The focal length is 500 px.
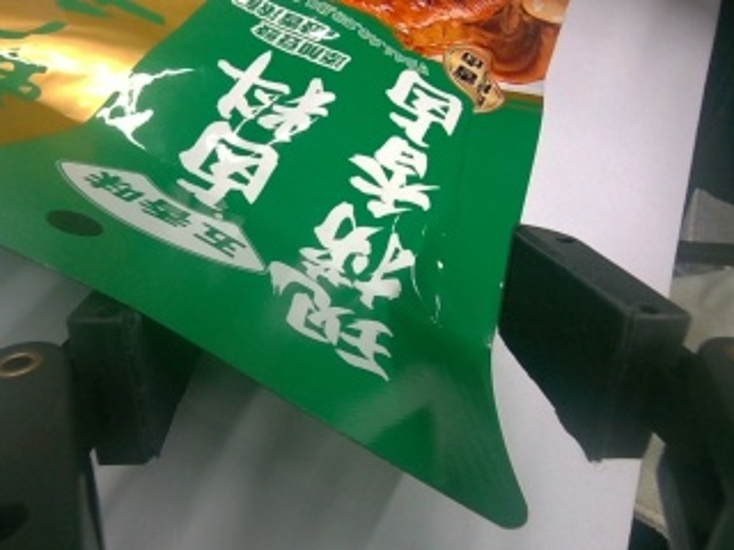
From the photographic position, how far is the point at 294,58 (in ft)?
0.43

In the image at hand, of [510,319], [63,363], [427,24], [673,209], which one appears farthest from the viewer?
[673,209]

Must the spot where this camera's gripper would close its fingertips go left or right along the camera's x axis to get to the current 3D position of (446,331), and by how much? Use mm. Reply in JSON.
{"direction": "right", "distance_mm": 22}

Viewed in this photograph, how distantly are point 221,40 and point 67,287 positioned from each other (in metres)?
0.07

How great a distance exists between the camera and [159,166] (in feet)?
0.35

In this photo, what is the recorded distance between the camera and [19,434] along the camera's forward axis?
0.05 m

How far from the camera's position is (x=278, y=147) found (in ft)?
0.39

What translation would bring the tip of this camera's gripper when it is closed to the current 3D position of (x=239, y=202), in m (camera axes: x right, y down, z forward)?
(-0.024, -0.012, 0.002)

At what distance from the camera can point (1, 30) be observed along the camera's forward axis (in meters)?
0.10

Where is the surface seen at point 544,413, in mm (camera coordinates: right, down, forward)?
(44, 34, 127)

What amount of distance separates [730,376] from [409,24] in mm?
130

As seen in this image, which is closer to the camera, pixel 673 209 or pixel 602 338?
pixel 602 338

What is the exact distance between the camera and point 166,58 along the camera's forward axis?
0.12m

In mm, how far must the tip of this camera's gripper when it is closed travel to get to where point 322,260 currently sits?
6

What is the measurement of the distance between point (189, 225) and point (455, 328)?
58 mm

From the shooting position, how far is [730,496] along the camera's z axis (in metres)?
0.06

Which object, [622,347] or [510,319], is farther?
[510,319]

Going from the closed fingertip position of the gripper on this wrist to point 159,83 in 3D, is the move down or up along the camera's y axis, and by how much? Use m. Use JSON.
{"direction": "up", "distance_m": 0.041}

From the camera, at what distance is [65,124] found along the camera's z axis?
9.8 cm

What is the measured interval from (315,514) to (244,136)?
8.4 centimetres

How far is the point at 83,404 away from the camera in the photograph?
6.4 cm

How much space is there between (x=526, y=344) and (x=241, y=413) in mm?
57

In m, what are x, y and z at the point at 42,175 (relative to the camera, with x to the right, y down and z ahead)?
(-0.053, -0.016, 0.077)

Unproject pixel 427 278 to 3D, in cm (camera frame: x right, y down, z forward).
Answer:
(1.4, 0.1, 11.8)

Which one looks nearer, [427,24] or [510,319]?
[510,319]

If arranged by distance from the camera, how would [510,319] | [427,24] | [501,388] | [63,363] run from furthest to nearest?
[427,24] > [501,388] > [510,319] > [63,363]
